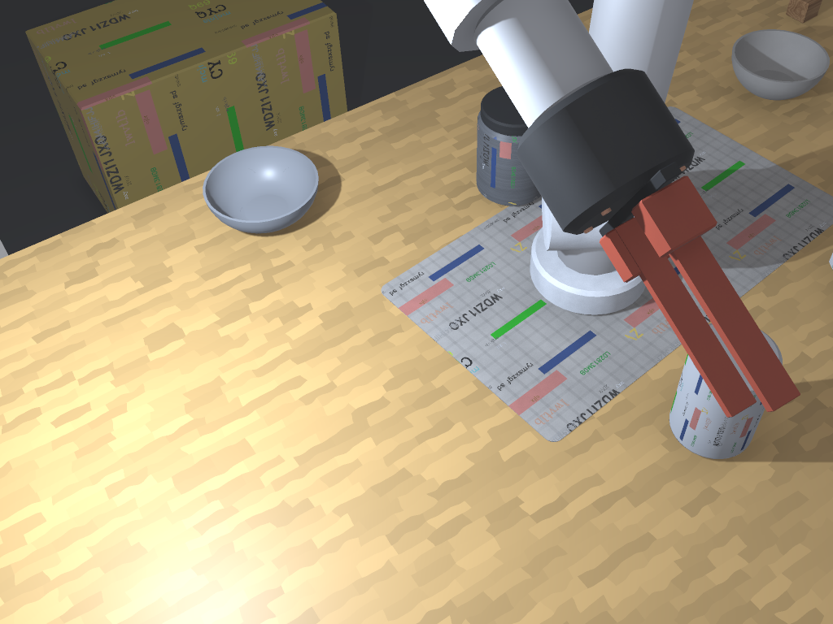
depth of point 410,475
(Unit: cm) 82.1 centimeters
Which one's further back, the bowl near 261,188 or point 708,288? The bowl near 261,188
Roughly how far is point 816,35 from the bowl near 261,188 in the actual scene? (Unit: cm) 77.4 centimeters
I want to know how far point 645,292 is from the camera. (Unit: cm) 95.2 centimeters
